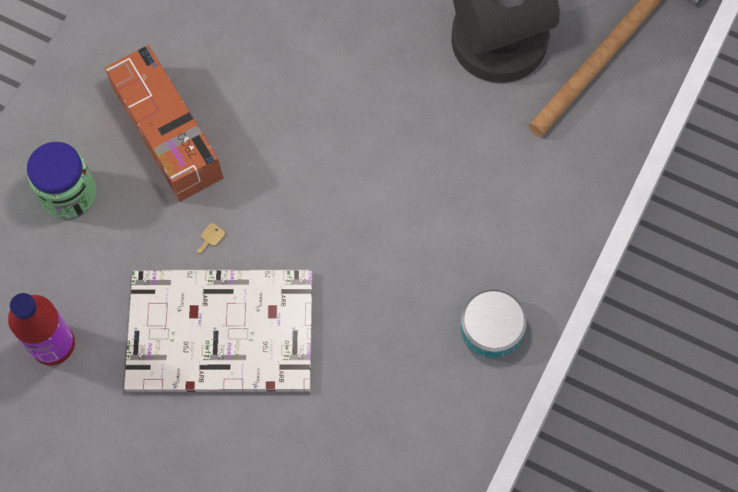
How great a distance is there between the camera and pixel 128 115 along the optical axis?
6.218 ft

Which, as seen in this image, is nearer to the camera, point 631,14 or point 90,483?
point 90,483

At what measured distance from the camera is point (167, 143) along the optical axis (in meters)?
1.810

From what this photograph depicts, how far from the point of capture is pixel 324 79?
75.48 inches

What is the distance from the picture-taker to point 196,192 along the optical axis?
1853mm

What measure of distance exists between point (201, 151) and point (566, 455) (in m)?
1.040

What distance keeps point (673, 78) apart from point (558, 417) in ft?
2.706

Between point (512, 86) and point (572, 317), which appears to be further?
point (512, 86)

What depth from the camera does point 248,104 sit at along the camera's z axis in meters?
1.904

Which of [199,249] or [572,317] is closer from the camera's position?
[572,317]

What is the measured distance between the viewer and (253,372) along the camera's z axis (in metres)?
1.749

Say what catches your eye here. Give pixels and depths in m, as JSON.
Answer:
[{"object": "book", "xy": [219, 331], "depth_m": 1.770}, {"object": "bottle", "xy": [41, 328], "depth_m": 1.658}]

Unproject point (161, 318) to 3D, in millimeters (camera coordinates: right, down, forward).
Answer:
(-273, 96, 1777)

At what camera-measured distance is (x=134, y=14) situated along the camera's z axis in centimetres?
195.9

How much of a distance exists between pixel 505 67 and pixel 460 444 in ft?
1.750

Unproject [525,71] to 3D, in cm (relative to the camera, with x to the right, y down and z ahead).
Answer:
(22.0, -24.6, 189.4)

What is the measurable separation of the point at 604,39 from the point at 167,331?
0.739 metres

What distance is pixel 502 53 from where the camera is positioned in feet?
6.195
